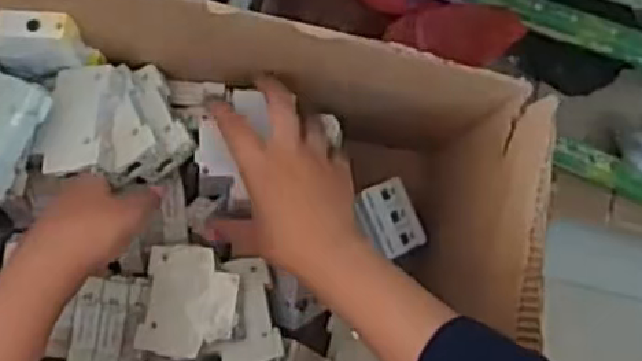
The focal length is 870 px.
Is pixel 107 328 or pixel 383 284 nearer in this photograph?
pixel 383 284

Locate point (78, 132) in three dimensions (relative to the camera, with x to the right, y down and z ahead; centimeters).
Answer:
(-15.8, -3.1, 55.8)

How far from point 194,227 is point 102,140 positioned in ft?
0.322

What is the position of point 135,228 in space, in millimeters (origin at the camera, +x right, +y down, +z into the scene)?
(-106, 27, 487)

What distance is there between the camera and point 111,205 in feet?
1.608

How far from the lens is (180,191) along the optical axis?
62.2cm

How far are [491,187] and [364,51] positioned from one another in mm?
130

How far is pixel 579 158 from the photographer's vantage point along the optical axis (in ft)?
4.446

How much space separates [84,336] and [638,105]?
109.5 centimetres

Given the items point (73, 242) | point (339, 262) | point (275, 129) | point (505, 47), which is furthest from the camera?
point (505, 47)

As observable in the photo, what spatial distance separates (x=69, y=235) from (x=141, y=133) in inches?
5.02

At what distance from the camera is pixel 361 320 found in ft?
1.570

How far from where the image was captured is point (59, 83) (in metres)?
0.590

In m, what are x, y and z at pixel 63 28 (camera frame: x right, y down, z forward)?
(-0.161, -0.094, 0.537)

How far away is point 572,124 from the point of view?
1.450m

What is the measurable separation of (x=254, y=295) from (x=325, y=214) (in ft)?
0.359

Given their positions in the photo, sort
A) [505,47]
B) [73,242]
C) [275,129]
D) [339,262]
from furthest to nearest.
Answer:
[505,47], [275,129], [339,262], [73,242]

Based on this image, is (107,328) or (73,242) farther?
(107,328)

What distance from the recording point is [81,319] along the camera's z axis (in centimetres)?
59.9

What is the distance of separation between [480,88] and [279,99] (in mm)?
128

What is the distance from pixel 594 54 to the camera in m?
1.339

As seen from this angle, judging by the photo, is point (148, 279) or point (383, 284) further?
point (148, 279)

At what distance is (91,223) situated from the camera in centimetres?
47.2
